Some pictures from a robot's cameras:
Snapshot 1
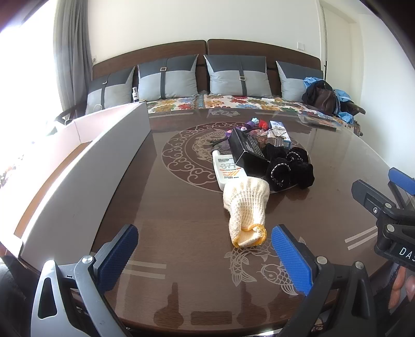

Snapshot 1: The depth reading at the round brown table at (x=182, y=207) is 0.233 metres.
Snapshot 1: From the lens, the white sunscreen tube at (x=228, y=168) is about 0.275 metres away.
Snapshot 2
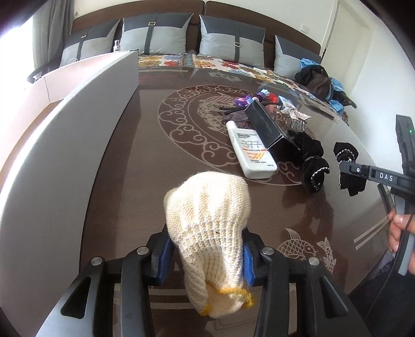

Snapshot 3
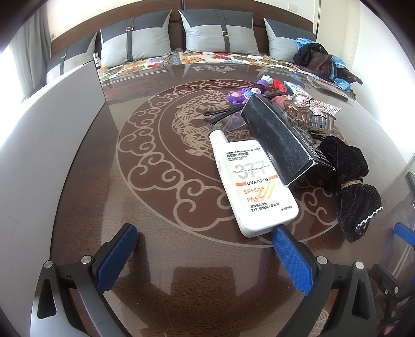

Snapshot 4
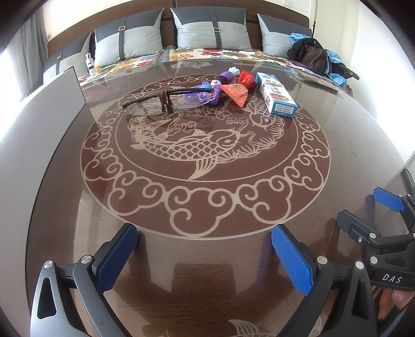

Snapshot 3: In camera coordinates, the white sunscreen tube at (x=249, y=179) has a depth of 0.123 metres.
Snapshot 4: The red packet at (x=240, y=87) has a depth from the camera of 0.202 metres.
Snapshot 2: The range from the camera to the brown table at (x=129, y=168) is 0.180 metres.
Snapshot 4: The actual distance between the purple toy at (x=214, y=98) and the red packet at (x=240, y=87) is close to 0.047 metres.
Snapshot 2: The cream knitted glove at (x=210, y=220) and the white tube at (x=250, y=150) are 0.146 metres apart.
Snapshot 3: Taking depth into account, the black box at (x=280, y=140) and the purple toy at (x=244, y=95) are 0.132 metres apart.
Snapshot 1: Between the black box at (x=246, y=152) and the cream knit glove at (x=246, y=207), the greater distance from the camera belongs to the black box.
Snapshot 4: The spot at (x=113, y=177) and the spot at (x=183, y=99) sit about 0.159 metres from each other.
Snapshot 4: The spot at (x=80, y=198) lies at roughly 0.127 metres from the camera.
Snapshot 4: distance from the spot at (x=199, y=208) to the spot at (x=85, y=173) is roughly 0.134 metres
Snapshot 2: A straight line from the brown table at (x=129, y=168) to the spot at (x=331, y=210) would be 0.299 metres long.
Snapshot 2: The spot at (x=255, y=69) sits 0.933 metres from the camera.
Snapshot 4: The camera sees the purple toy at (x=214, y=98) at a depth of 0.196 metres.
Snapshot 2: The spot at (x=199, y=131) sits 0.239 metres from the camera.
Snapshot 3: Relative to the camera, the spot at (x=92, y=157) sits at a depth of 0.161 metres.
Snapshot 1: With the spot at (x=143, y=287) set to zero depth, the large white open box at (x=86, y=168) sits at 0.038 metres.
